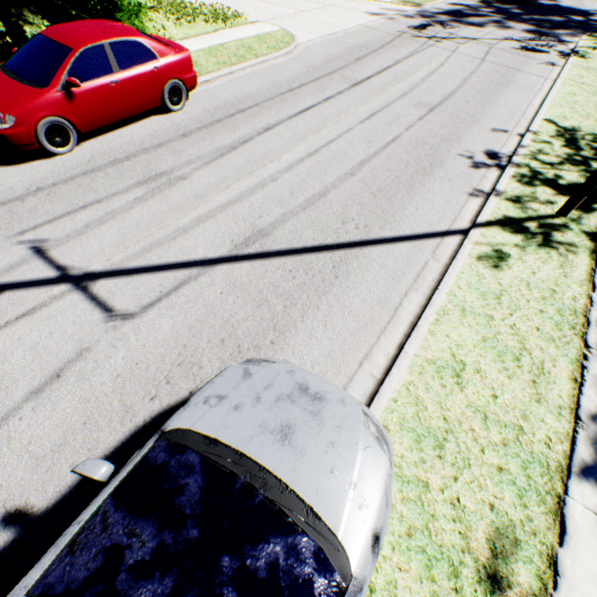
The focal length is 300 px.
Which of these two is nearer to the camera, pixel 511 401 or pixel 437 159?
pixel 511 401

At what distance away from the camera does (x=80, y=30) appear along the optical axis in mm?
6207

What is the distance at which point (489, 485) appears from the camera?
10.3 ft

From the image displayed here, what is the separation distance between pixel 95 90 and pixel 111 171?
174cm

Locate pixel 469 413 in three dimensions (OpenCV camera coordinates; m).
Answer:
(2.06, 1.39, 3.59)

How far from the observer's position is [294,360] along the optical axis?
395 centimetres

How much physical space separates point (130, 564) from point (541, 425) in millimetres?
4292

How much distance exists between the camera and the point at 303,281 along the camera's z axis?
4.77 meters

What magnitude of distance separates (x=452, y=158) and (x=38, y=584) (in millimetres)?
9414

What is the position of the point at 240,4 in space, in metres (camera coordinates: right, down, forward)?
(-3.05, -15.42, 15.64)

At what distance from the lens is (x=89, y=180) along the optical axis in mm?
5883

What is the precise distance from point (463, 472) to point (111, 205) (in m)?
6.71

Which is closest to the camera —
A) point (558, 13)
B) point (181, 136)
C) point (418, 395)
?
point (418, 395)

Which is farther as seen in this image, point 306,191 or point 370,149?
point 370,149

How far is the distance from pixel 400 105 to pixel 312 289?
7958 mm

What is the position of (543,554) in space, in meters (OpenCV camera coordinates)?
(2.33, 2.44, 2.84)

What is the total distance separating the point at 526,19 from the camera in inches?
748

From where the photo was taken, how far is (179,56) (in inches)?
288

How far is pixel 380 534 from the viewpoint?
2113mm

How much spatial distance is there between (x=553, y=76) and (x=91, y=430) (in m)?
18.8

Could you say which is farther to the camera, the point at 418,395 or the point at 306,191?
the point at 306,191

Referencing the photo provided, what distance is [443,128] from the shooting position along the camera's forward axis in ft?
28.0

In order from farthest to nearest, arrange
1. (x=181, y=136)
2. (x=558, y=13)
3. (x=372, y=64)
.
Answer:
(x=558, y=13), (x=372, y=64), (x=181, y=136)
